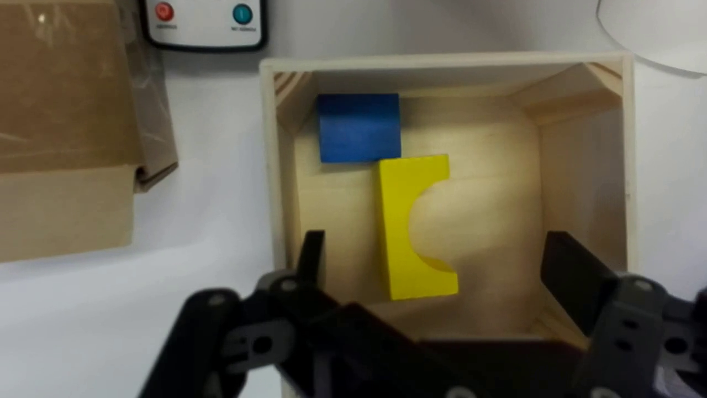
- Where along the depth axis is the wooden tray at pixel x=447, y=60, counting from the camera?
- 141 mm
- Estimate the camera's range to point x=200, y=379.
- 81 mm
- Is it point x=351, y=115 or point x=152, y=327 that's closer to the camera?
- Point x=351, y=115
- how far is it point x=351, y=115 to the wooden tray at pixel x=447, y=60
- 50 mm
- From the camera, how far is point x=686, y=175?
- 223 mm
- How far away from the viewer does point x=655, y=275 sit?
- 237 mm
